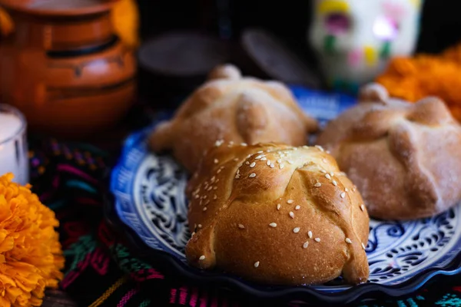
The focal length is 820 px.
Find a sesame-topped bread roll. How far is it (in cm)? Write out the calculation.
Location: (276, 216)
Edges: (187, 193), (367, 239)
Apparent size = √((367 − 187)² + (239 − 193)²) = 186 px
Physical size ≈ 11.4 cm
Depth = focal length × physical size ÷ apparent size = 820 × 11.4 ÷ 186 = 50.3 cm
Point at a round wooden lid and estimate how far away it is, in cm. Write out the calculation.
Location: (183, 54)
Edges: (138, 56), (228, 52)
Apparent size = √((228 − 138)² + (56 − 52)²) = 90 px
Physical size ≈ 8.4 cm
Depth = focal length × physical size ÷ apparent size = 820 × 8.4 ÷ 90 = 76.5 cm
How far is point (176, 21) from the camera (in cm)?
91.3
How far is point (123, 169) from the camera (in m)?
0.604
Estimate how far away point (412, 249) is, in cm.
53.9
